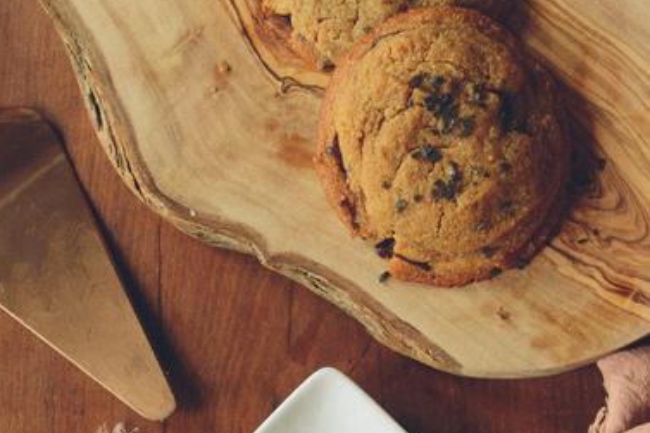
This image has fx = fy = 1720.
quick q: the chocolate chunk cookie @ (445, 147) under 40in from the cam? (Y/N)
Y
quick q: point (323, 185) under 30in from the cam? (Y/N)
Y
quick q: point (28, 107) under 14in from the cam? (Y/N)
N
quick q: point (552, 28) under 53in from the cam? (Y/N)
Y
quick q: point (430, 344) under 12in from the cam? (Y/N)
N
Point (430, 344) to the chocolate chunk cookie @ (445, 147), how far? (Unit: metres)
about 0.070m
